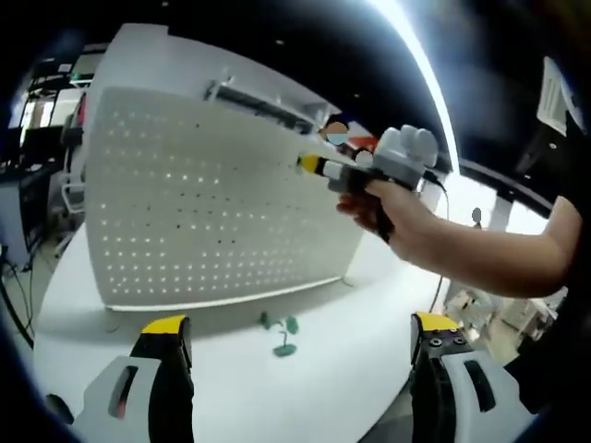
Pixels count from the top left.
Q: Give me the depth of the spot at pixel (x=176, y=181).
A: Its depth is about 24.0 centimeters.
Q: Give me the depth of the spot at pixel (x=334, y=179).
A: Its depth is about 24.5 centimeters.
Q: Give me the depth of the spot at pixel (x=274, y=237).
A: Its depth is about 40.1 centimeters.
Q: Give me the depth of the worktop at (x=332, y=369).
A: Its depth is about 29.3 centimeters.
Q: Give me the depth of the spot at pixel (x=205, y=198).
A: Its depth is about 28.0 centimeters.
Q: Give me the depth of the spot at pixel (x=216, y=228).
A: Its depth is about 31.2 centimeters.
